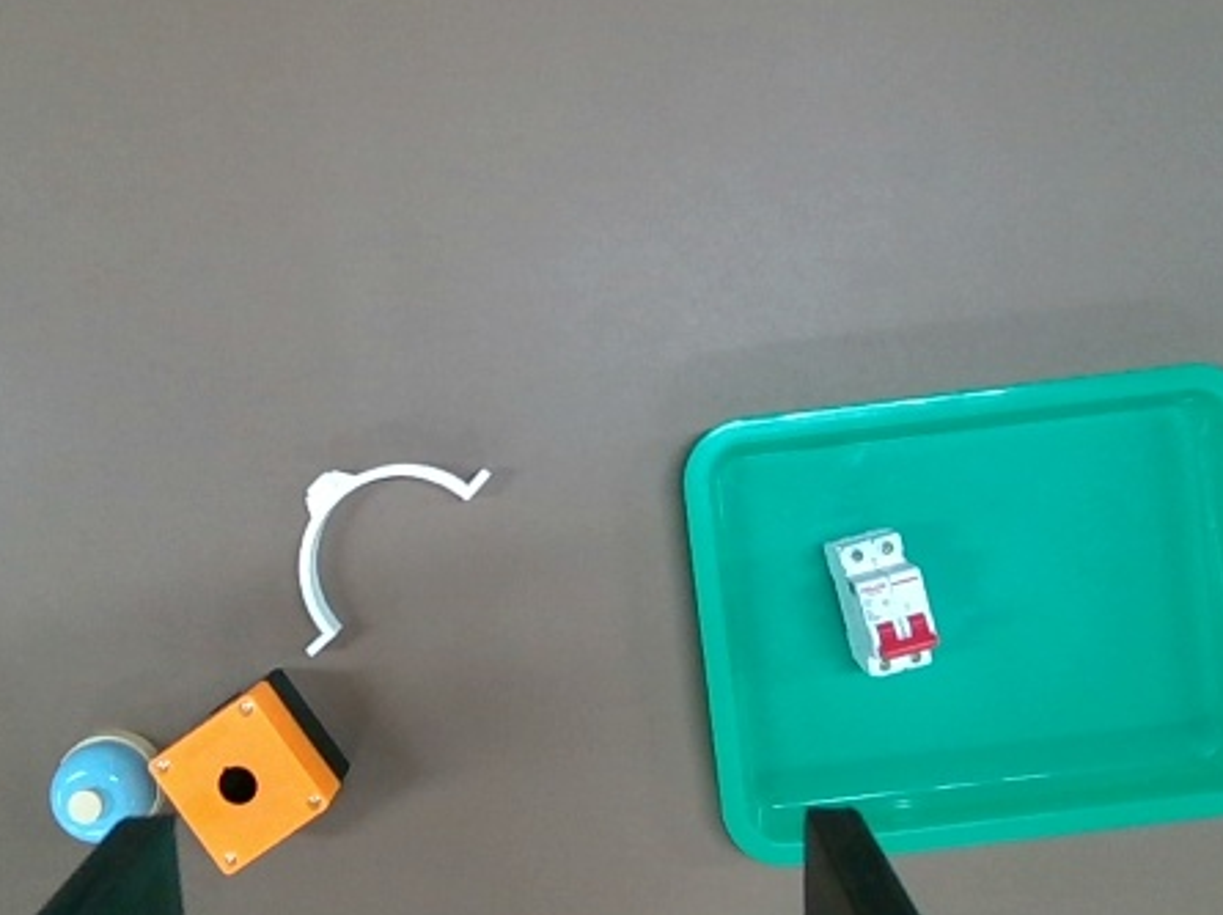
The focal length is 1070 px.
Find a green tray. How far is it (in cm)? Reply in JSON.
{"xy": [1084, 520], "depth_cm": 63.6}
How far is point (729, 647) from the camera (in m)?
0.62
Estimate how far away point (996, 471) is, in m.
0.64
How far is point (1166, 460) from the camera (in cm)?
63.3
